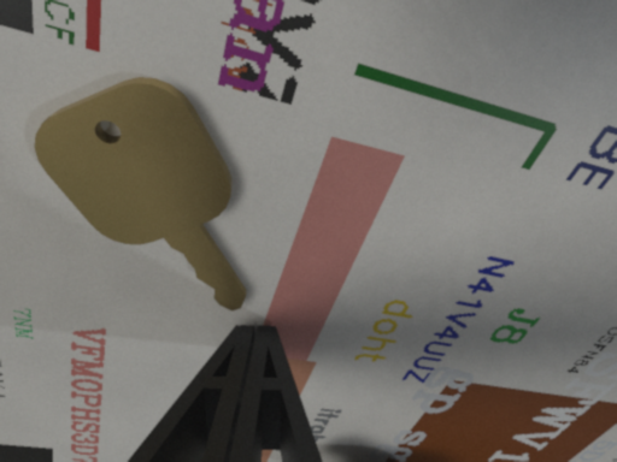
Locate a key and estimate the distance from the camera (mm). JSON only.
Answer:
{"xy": [145, 173], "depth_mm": 77}

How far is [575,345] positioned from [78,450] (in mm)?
146

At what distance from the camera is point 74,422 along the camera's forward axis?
126 millimetres

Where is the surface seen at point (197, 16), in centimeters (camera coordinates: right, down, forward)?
(-1.6, -3.2, 6.6)

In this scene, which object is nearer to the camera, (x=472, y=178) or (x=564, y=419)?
(x=472, y=178)

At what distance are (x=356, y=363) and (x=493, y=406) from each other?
5.0 centimetres

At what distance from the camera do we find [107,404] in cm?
12.2

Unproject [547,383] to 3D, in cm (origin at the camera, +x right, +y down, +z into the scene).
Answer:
(6.9, 4.4, 13.0)

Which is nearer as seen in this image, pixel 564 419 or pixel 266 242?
pixel 266 242

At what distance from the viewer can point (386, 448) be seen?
146 millimetres

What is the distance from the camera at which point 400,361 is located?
11.9 centimetres

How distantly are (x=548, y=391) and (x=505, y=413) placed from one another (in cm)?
1.5

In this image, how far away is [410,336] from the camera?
11.3 centimetres

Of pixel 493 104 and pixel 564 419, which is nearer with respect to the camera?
pixel 493 104

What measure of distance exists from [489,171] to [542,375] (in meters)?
0.075

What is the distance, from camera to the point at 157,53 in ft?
0.224

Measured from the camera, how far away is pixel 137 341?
0.107 m

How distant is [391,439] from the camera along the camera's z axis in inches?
5.63
